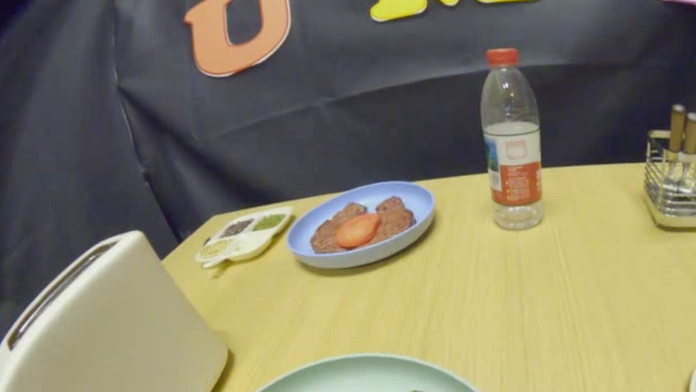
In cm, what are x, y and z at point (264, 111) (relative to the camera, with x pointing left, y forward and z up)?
(20.6, 80.1, 23.1)

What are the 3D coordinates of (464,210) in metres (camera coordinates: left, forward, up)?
(-0.165, 0.487, -0.021)

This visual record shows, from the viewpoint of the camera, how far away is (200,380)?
0.255m

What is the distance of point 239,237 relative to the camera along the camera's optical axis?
0.598 metres

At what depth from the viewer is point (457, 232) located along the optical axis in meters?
0.432

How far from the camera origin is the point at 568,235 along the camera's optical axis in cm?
34.6

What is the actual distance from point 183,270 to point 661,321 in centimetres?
69.9

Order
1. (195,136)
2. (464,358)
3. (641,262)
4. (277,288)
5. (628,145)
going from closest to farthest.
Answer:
(464,358)
(641,262)
(277,288)
(628,145)
(195,136)

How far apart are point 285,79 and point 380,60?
0.220 metres

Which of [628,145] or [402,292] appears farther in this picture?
[628,145]

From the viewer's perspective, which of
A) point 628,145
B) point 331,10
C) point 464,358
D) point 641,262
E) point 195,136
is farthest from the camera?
point 195,136

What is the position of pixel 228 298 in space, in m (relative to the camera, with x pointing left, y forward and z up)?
(0.173, 0.451, -0.148)

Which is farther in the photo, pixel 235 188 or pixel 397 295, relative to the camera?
pixel 235 188

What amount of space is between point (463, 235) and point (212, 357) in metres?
0.331

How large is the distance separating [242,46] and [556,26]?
2.247 ft

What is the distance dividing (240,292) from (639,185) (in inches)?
24.38

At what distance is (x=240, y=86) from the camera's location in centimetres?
79.8

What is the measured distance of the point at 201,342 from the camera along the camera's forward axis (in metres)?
0.279

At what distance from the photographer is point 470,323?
0.265 metres

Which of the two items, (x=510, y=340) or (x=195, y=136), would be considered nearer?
(x=510, y=340)

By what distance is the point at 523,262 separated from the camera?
1.070ft

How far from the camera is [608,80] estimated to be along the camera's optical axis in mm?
519

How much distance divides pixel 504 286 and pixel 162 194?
3.251 ft
